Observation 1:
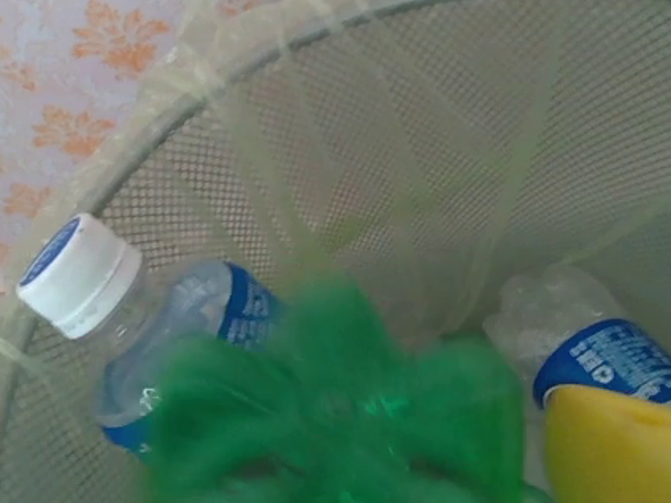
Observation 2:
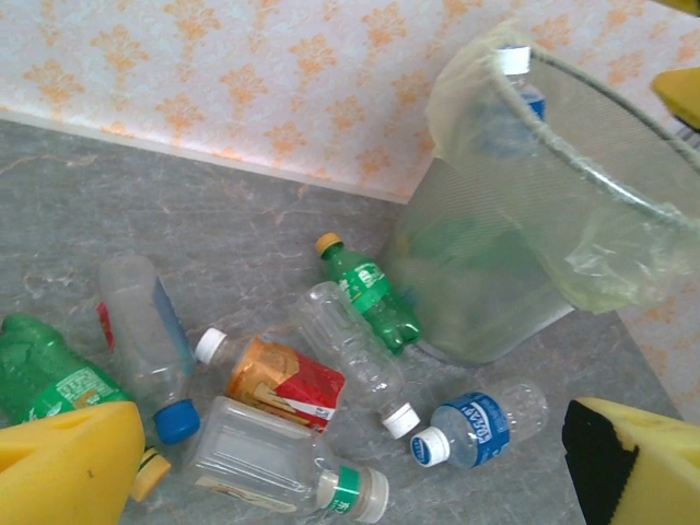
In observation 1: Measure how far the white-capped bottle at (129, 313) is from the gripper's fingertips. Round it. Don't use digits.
nine centimetres
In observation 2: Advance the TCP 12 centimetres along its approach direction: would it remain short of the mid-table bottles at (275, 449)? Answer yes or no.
yes
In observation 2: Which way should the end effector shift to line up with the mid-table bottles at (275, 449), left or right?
left
